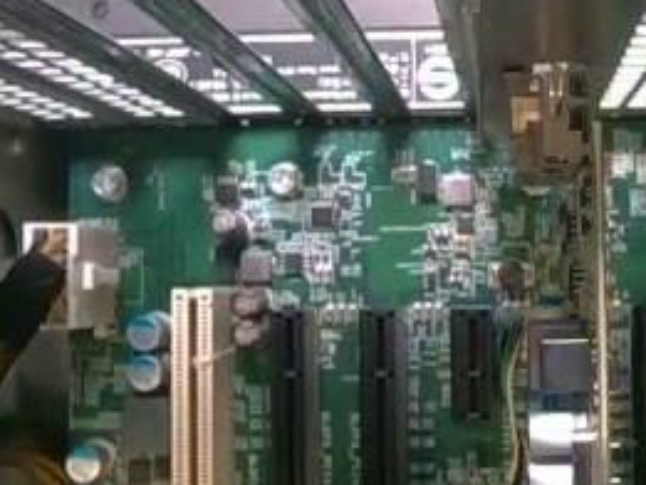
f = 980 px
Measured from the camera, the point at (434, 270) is 22.5 centimeters away.
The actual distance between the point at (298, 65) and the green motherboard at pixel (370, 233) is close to 5.9 centimeters.
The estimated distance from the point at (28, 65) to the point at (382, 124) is 8.4 centimeters.
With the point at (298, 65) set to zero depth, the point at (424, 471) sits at 4.4 centimeters.
